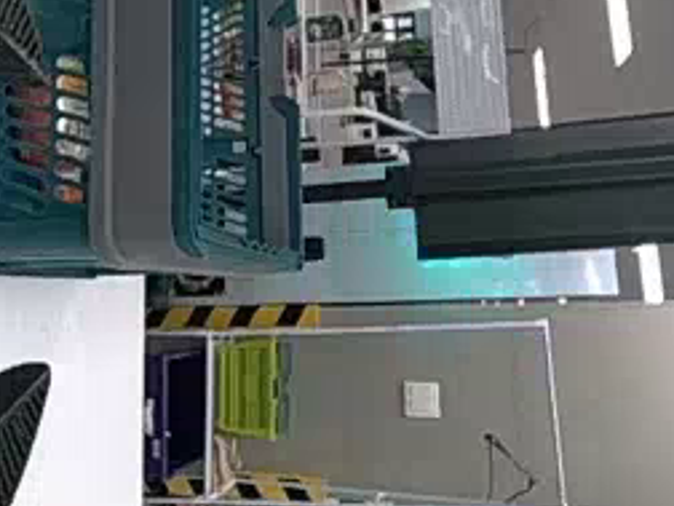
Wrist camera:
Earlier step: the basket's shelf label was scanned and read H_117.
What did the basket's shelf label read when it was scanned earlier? H_117
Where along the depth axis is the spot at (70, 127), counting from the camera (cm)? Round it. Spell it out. thirty-two centimetres
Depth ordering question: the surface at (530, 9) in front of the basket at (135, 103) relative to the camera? no
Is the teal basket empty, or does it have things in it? The teal basket has things in it.
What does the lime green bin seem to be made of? The lime green bin seems to be made of plastic.
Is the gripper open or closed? It looks open.
